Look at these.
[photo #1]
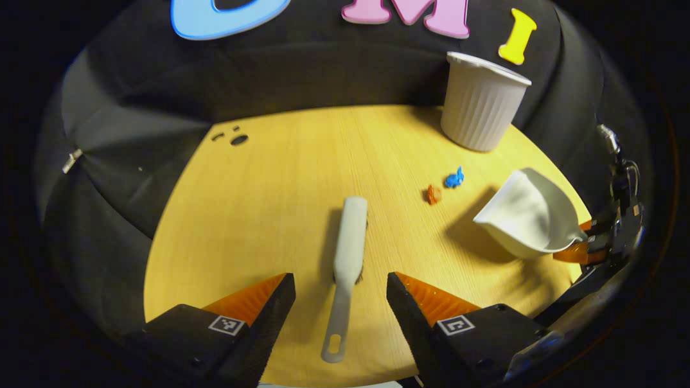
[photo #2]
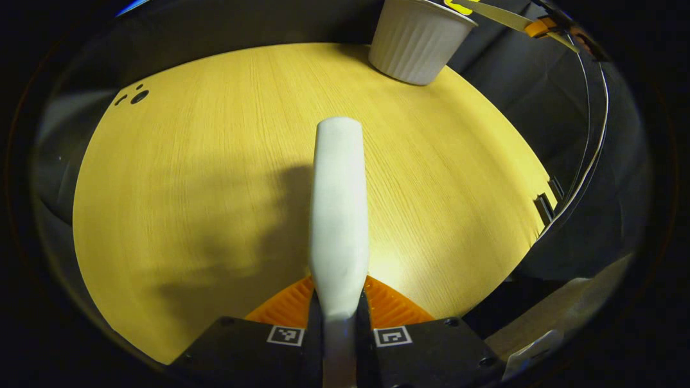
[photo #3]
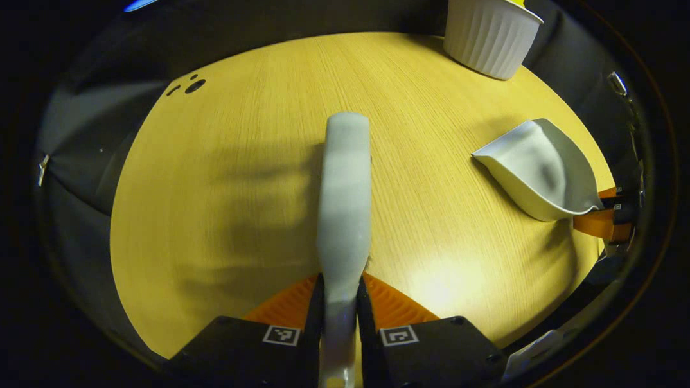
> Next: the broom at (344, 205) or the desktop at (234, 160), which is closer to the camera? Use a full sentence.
The broom at (344, 205) and the desktop at (234, 160) differ in depth, and the closer of them is the broom.
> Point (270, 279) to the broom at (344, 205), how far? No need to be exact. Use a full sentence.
The straight-line distance between point (270, 279) and the broom at (344, 205) is 108 mm.
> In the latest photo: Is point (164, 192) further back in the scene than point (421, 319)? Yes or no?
Yes.
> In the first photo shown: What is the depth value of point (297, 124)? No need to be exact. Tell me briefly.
Point (297, 124) has a depth from the camera of 476 mm.
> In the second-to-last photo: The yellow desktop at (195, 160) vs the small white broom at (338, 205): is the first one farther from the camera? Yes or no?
Yes.
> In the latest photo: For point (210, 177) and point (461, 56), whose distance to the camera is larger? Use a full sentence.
Seen from the camera, of point (210, 177) and point (461, 56) the further one is point (461, 56).
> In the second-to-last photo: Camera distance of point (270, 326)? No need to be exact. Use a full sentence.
The estimated depth of point (270, 326) from the camera is 66 mm.
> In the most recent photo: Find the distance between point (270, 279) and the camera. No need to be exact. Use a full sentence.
The estimated depth of point (270, 279) from the camera is 151 mm.
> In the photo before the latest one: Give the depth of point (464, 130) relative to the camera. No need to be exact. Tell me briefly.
Point (464, 130) appears at a camera distance of 296 mm.
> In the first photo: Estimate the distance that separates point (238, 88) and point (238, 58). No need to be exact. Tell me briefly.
The distance from point (238, 88) to point (238, 58) is 90 mm.
